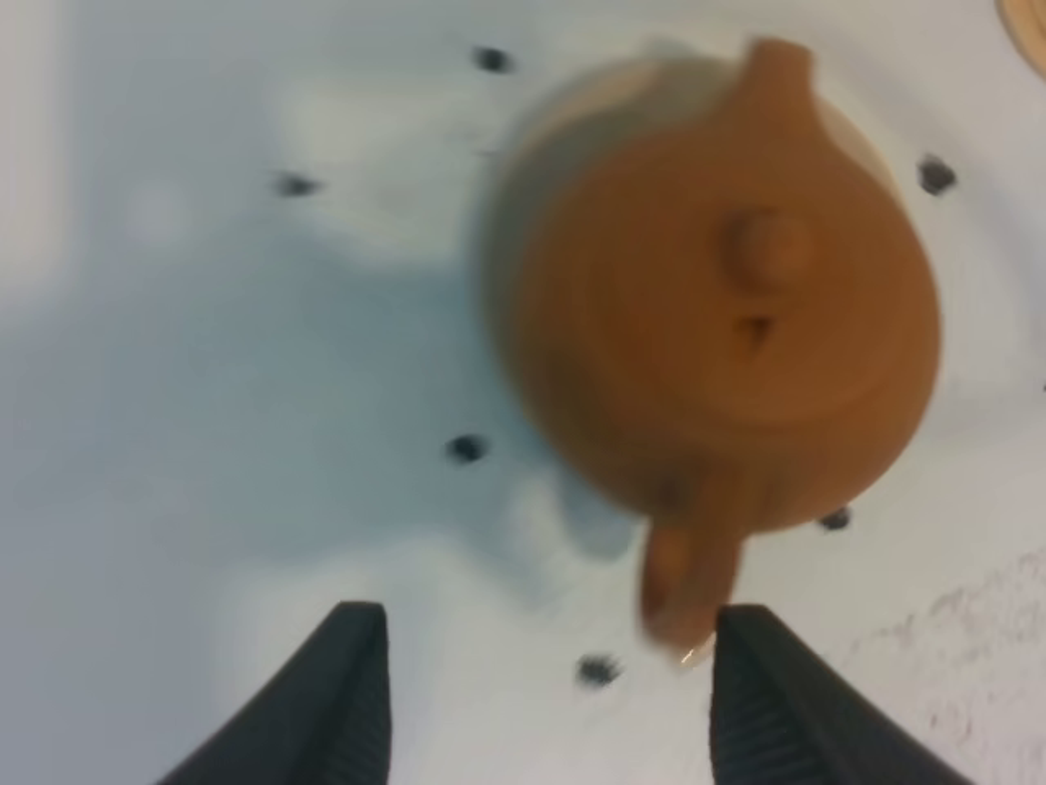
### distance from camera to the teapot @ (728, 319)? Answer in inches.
It's about 6.8 in away.

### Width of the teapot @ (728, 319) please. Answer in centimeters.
7.9 cm, roughly.

